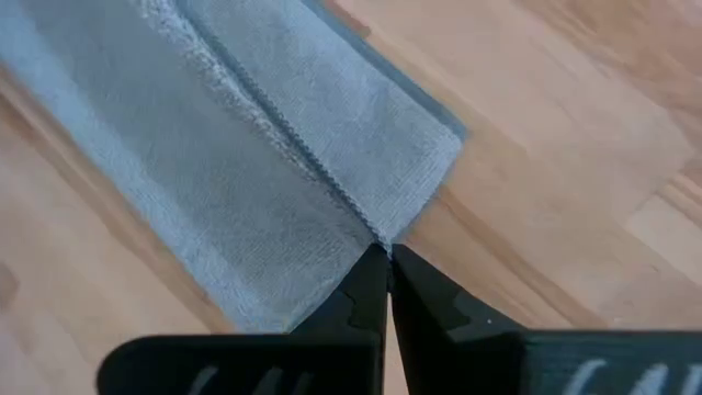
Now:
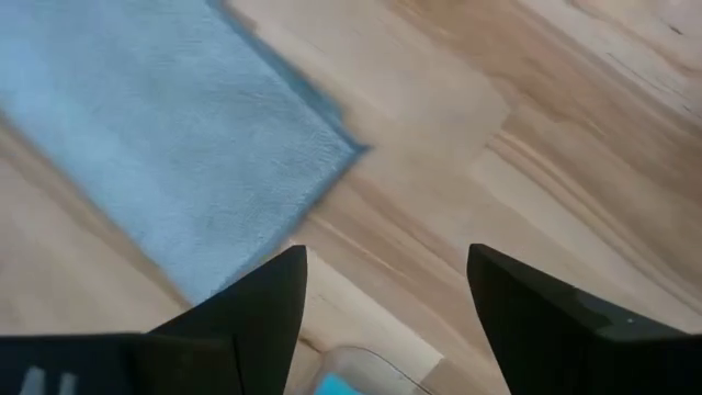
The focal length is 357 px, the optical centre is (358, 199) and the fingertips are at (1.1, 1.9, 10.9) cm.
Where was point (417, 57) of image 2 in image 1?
[570, 79]
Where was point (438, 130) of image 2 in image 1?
[588, 168]
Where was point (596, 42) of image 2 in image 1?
out of view
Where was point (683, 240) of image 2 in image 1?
out of view
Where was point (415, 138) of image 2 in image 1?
[553, 176]
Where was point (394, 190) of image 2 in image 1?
[516, 234]
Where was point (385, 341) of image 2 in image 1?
out of view
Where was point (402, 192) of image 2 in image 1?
[526, 238]
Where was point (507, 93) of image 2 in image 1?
[691, 131]
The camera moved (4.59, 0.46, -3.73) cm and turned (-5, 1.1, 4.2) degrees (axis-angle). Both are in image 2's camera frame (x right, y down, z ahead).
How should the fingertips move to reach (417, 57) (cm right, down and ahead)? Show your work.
In image 1: (570, 79)
Lens distortion: small
Without the rotation = (570, 79) rotated by (5, -1.1, -4.2) degrees = (558, 29)
Disparity in x = 558 - 417 = 141 px
Pixels from centre = 558 - 358 = 200 px
Depth = (focal length * move right - pixels from centre * move ahead) / disparity = (357 * 4.59 - 200 * (-3.73)) / 141 = (1638.63 - (-746)) / 141 = 2384.63 / 141 = 16.9 cm
Right of the camera = (x - centre x) * depth / focal length = (417 - 358) * 16.9 / 357 = 2.8 cm
Down from the camera = (y - centre y) * depth / focal length = (57 - 199) * 16.9 / 357 = -6.7 cm
Offset = (right, down, depth) - fingertips = (2.8, -6.7, 16.9) - (1.1, 1.9, 10.9) = (1.7, -8.6, 6.0) cm
Between the fingers? no
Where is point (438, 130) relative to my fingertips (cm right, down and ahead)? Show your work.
In image 1: (588, 168)
Lens distortion: small
Without the rotation = (588, 168) rotated by (5, -1.1, -4.2) degrees = (577, 120)
Disparity in x = 577 - 438 = 139 px
Pixels from centre = 577 - 358 = 219 px
Depth = (focal length * move right - pixels from centre * move ahead) / disparity = (357 * 4.59 - 219 * (-3.73)) / 139 = (1638.63 - (-816.87)) / 139 = 2455.5 / 139 = 17.7 cm
Right of the camera = (x - centre x) * depth / focal length = (438 - 358) * 17.7 / 357 = 4.0 cm
Down from the camera = (y - centre y) * depth / focal length = (130 - 199) * 17.7 / 357 = -3.4 cm
Offset = (right, down, depth) - fingertips = (4.0, -3.4, 17.7) - (1.1, 1.9, 10.9) = (2.9, -5.3, 6.8) cm
Between the fingers? no
